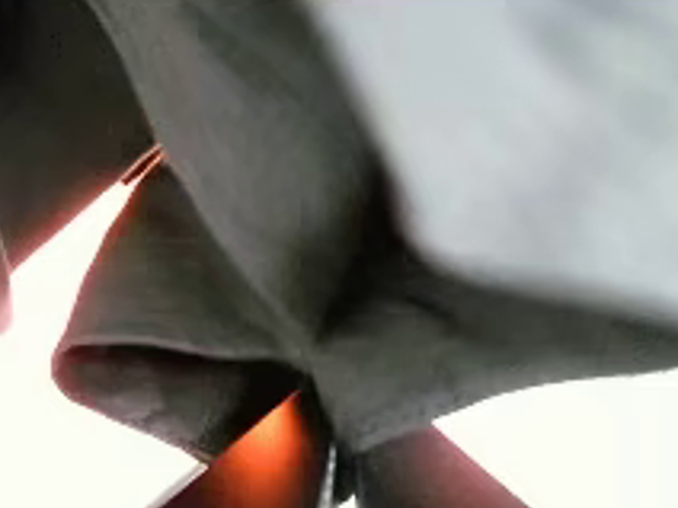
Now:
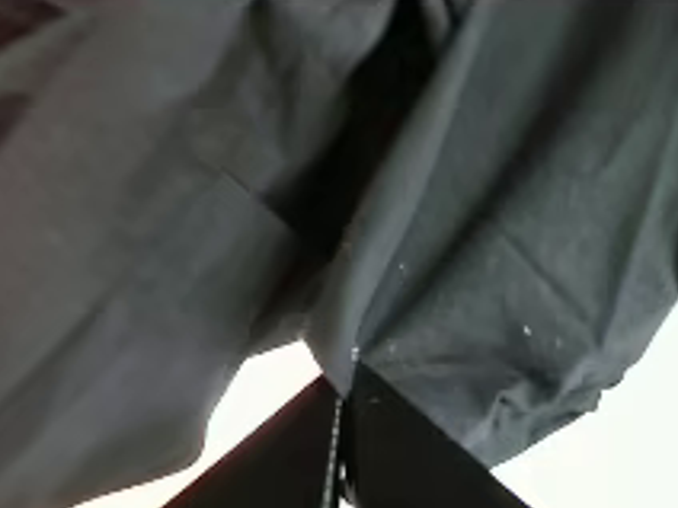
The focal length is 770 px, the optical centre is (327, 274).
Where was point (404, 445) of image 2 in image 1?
on the gripper
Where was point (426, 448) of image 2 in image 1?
on the gripper
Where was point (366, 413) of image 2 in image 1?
on the gripper
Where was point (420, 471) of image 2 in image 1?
on the gripper
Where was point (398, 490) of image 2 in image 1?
on the gripper
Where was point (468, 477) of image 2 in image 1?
on the gripper
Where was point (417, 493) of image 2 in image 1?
on the gripper
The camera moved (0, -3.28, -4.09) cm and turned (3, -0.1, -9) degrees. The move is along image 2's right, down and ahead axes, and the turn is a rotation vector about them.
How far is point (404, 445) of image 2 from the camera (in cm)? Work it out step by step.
In image 1: it moves with the camera, so can't triangulate
Estimated depth ≈ 13.1 cm
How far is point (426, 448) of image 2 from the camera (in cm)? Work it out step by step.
In image 1: it moves with the camera, so can't triangulate
Estimated depth ≈ 12.9 cm
